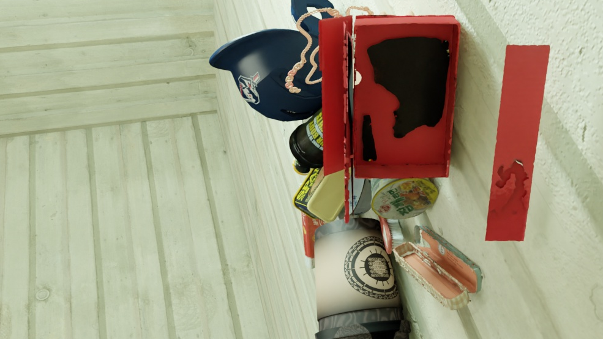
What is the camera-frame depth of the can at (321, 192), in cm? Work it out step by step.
Opposite edges: (323, 168), (323, 221)
Real span across the view ≈ 11.0 cm
Apparent span = 221 - 168 = 53 px
Focal length ≈ 560 px
Distance = focal length * real span / apparent span = 560 * 11.0 / 53 = 116.2 cm
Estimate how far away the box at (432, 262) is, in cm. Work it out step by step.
Opposite edges: (398, 245), (467, 305)
Real span across the view ≈ 13.3 cm
Apparent span = sqrt((467 - 398)^2 + (305 - 245)^2) = 91 px
Distance = focal length * real span / apparent span = 560 * 13.3 / 91 = 81.8 cm
